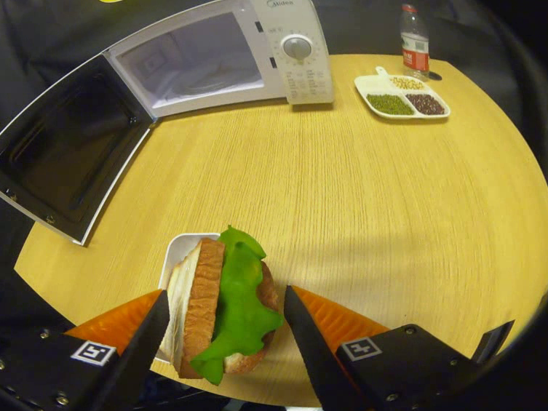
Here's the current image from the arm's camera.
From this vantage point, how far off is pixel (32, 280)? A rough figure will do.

The depth is 0.26 m.

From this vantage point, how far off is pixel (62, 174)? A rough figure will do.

The depth is 0.24 m.

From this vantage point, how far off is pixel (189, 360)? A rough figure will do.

The depth is 0.09 m.

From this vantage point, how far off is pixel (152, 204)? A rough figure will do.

The depth is 0.32 m.

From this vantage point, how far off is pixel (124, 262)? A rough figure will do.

The depth is 0.27 m.

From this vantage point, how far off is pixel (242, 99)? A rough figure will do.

The depth is 0.39 m.

